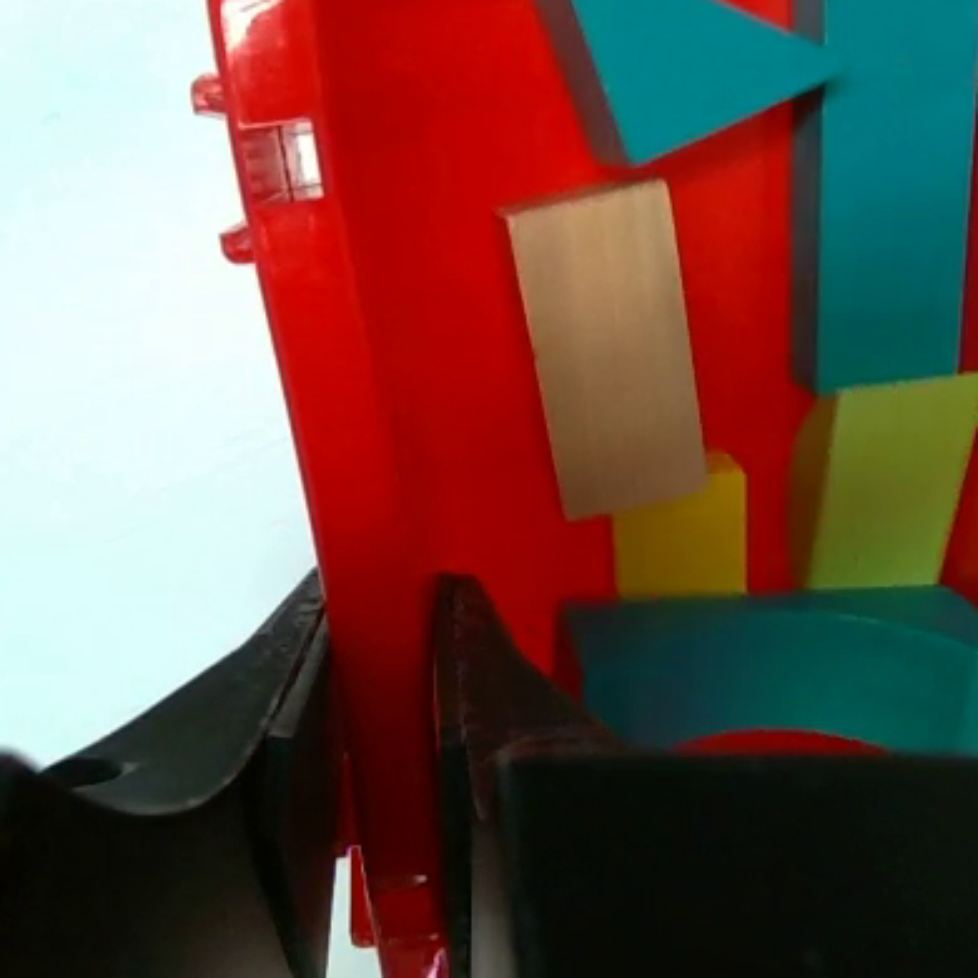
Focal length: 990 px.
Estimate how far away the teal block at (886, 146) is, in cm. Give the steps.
True size ~ 2.9 cm
Endpoints: (796, 146), (974, 146)
Size in pixels = 974 - 796 = 178 px
Distance from the camera = focal length * true size / size in pixels = 990 * 2.9 / 178 = 16.1 cm
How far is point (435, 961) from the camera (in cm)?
12.4
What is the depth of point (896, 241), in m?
0.17
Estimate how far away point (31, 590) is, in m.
0.34
